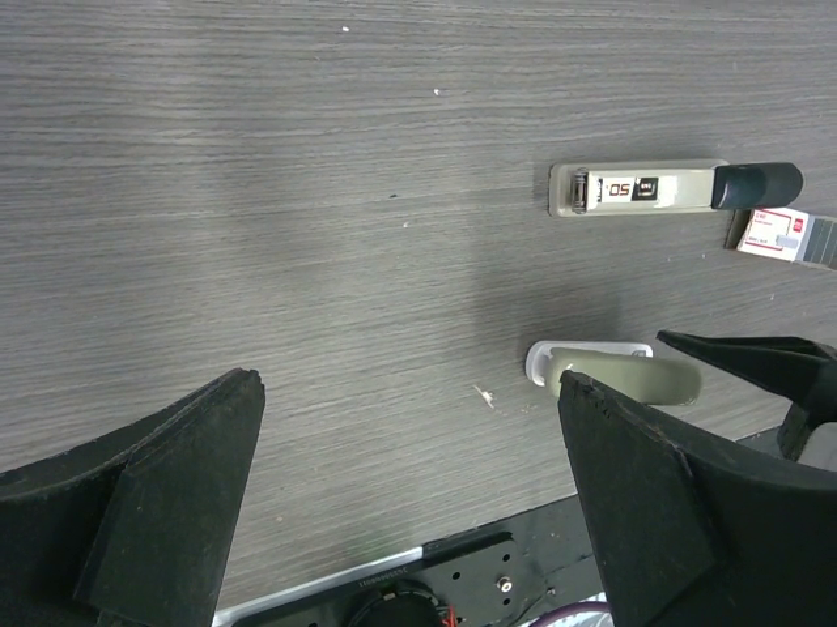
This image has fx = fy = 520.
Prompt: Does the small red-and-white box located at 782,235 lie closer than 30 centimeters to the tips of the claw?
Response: No.

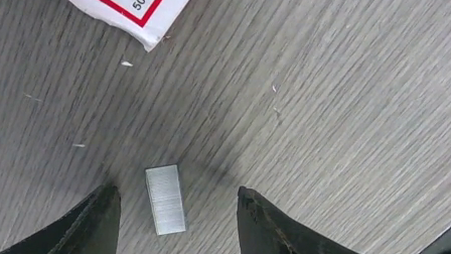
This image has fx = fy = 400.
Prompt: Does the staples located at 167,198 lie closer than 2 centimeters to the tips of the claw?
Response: Yes.

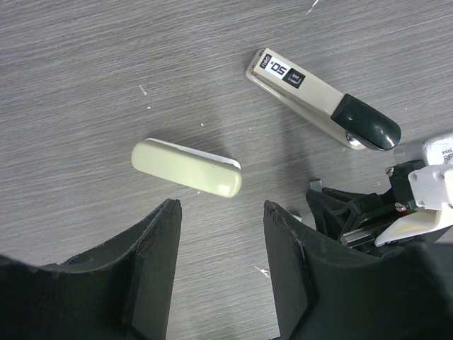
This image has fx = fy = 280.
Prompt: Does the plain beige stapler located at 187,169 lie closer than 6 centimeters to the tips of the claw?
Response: No.

